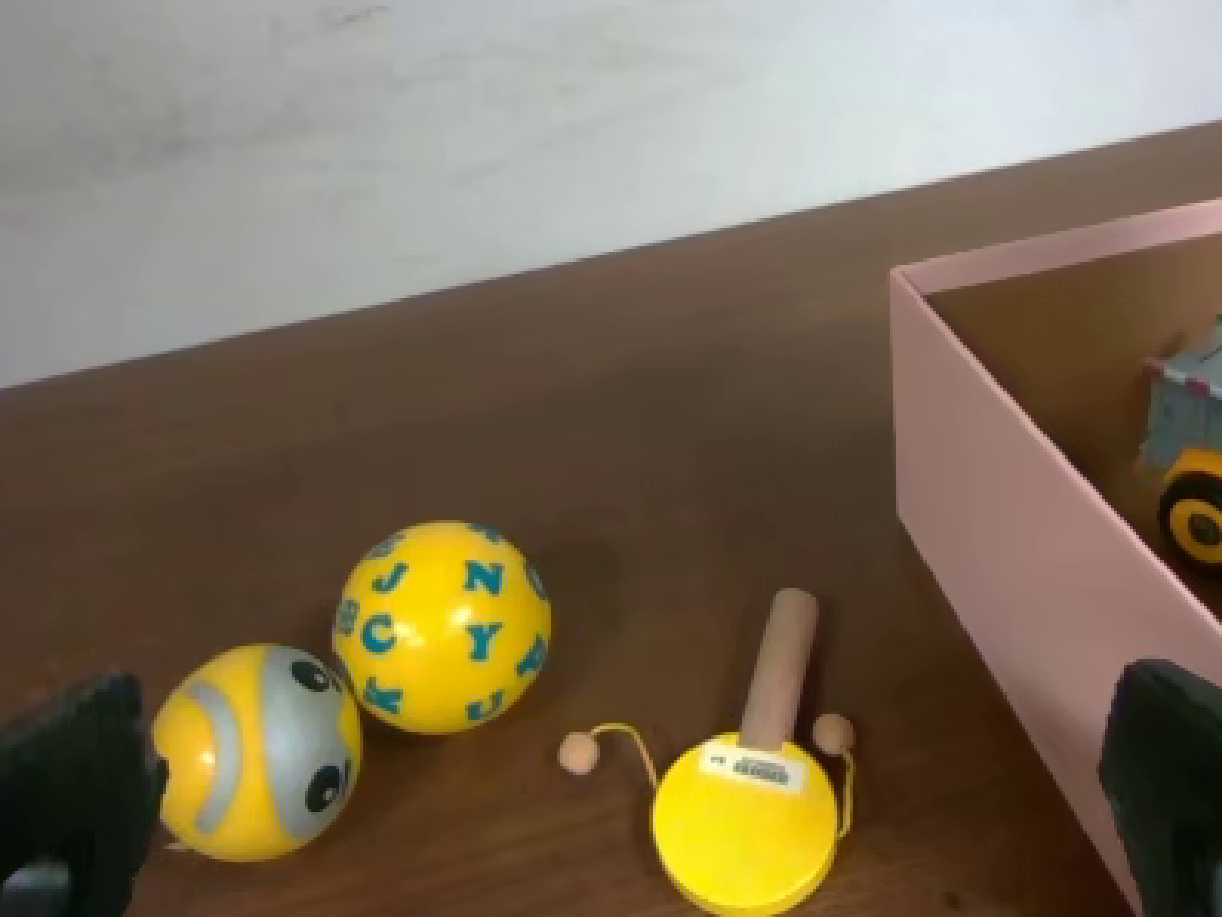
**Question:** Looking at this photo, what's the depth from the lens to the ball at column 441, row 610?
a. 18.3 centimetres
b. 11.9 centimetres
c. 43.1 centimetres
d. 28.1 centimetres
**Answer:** d. 28.1 centimetres

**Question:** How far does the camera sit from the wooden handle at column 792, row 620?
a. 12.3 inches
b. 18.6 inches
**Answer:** a. 12.3 inches

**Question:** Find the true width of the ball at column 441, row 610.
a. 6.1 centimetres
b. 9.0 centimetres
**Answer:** a. 6.1 centimetres

